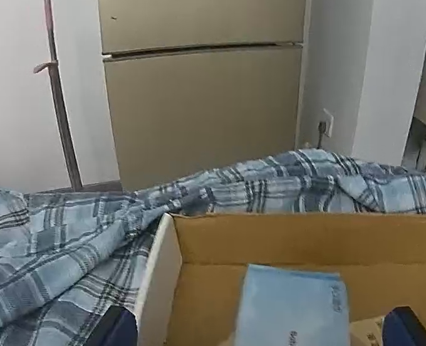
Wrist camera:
Q: is the open cardboard box at x=323, y=237 nearer to camera compared to point x=407, y=109
A: yes
Q: What's the camera depth reading for point x=330, y=306 (inches)?
A: approximately 5.3 inches
Q: Estimate the distance between the camera and point x=63, y=200. [inches]
A: approximately 12.2 inches
